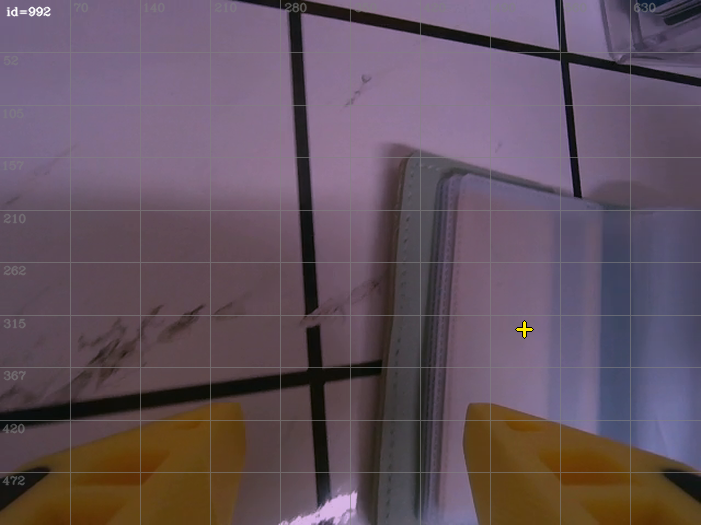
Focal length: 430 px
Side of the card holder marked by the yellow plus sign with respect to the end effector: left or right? right
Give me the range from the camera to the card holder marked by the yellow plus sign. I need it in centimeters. 13.6 cm
